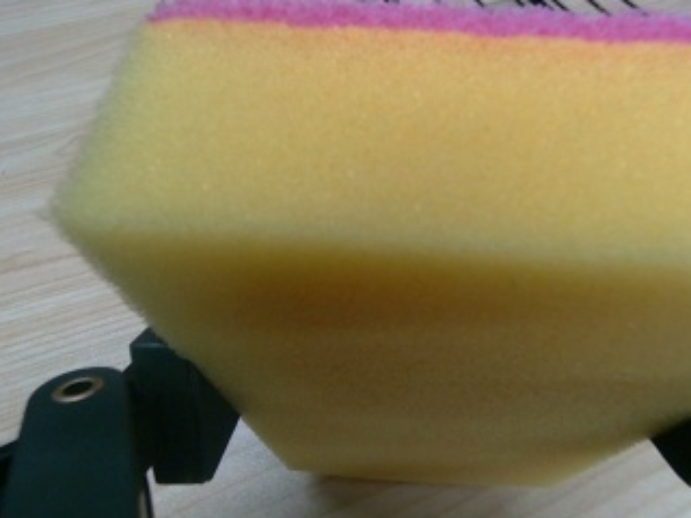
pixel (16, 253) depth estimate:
0.184 metres.
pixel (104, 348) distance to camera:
0.162 metres.
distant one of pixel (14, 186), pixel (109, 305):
Pixel (14, 186).
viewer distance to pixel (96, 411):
0.064 metres.
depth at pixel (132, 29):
0.266 metres.
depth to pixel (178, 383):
0.073 metres.
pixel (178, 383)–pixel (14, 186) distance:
0.179 metres.
